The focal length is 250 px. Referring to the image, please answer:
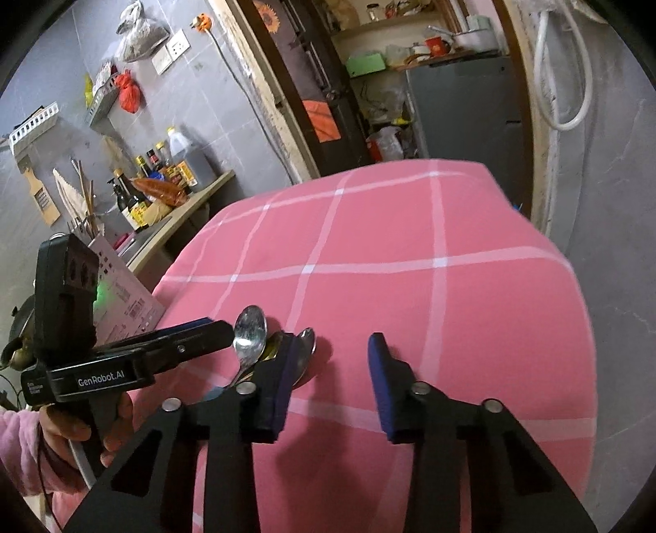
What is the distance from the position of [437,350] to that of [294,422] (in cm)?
8.3

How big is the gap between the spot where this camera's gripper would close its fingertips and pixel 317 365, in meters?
0.021

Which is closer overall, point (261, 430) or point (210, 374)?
point (261, 430)

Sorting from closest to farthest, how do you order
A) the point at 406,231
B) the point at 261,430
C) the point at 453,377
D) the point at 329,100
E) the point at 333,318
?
1. the point at 261,430
2. the point at 453,377
3. the point at 333,318
4. the point at 406,231
5. the point at 329,100

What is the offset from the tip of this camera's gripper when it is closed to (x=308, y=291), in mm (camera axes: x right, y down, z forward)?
(-17, -25, 61)

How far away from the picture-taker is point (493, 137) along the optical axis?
71.4cm

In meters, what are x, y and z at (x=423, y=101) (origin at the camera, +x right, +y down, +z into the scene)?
(0.340, -0.630, 0.704)

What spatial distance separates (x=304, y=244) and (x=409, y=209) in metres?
0.099

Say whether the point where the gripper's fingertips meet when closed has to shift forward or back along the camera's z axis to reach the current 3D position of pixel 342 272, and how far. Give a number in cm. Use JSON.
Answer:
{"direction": "forward", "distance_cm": 5.9}

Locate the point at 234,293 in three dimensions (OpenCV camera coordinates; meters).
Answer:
(-0.093, 0.017, 0.236)

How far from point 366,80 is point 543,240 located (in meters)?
1.876

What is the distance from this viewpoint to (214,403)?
69mm

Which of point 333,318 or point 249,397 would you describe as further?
point 333,318

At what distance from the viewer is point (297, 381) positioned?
5.36 inches

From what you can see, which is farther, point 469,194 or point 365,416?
point 469,194

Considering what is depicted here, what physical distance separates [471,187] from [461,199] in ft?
0.064

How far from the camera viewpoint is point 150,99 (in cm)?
55.7

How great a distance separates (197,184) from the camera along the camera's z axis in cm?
69.6

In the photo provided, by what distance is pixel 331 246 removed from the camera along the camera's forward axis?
21.4 cm

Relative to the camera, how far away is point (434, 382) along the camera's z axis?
10.2cm

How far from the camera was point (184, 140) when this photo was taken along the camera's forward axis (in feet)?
2.010

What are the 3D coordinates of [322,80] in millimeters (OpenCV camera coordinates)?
(-37, -1085, 1085)

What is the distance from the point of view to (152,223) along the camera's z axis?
0.695m

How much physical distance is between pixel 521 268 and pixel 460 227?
0.185ft

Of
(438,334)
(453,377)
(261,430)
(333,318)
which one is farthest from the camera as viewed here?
(333,318)

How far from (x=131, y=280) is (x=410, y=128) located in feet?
5.343

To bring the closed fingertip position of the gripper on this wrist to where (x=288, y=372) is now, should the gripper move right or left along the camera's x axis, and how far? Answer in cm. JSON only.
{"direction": "left", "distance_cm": 1.7}
